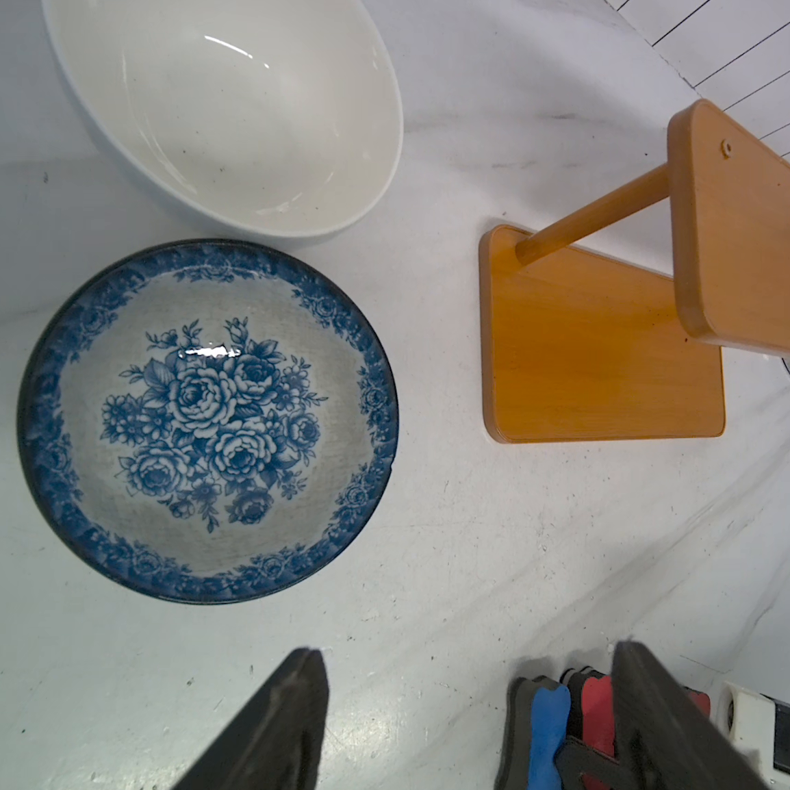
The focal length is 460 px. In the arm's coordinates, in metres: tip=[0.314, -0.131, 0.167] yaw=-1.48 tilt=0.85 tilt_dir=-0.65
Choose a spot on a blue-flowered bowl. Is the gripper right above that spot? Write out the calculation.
Blue-flowered bowl: at (205, 418)
Spot straight below the gripper: (296, 573)
Error right in the image: about -0.027 m
Error up in the image: about 0.057 m
Image right, in the arm's axes = (cos(yaw), sin(yaw)) = (cos(-1.48), sin(-1.48)) = (0.091, -0.996)
Image up, in the arm's axes = (-sin(yaw), cos(yaw)) = (0.996, 0.091)
Move = error right * image right + error up * image up = -0.027 * (0.091, -0.996) + 0.057 * (0.996, 0.091) = (0.054, 0.032) m
Target = tip + move = (0.314, -0.131) + (0.054, 0.032) = (0.368, -0.099) m
Length of the move = sqrt(0.054^2 + 0.032^2) = 0.063 m
Lined up (within 0.02 m)? 0.063 >= 0.02, so no
